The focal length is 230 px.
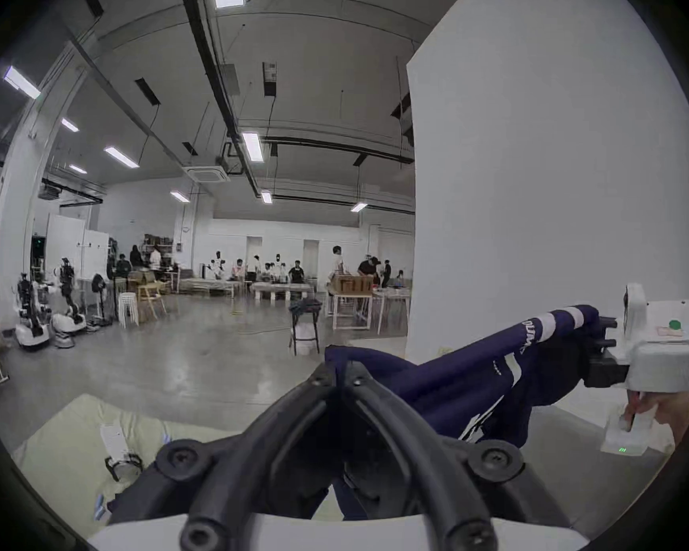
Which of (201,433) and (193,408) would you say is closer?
(201,433)

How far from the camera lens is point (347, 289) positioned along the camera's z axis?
443.0 cm

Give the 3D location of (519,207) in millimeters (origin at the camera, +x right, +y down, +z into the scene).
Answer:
(669, -259, 670)

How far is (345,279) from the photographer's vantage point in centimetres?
443.3

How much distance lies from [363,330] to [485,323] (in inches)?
144.44

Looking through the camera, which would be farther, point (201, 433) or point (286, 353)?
point (286, 353)

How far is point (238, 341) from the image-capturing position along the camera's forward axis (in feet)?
10.411

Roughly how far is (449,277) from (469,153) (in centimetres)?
66.0

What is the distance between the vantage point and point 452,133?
40.75 inches

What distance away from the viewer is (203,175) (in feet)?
14.898

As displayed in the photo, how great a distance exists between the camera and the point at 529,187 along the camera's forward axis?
2.001 feet

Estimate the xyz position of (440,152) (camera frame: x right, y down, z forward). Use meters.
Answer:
(0.587, -0.752, 1.170)

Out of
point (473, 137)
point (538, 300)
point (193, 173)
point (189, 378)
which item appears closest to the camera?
point (538, 300)

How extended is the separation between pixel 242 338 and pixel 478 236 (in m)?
3.557

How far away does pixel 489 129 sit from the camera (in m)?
0.762

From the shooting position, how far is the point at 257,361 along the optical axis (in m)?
2.617

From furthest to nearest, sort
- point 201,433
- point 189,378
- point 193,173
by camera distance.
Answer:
1. point 193,173
2. point 189,378
3. point 201,433

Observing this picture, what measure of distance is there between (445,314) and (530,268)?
556 mm

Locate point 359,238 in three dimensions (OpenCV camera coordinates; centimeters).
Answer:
(43.1, -107.6, 654.4)

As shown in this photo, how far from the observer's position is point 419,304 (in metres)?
1.395

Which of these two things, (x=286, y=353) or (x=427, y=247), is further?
(x=286, y=353)

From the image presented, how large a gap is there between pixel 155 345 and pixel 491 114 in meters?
4.168

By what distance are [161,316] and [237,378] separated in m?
2.963
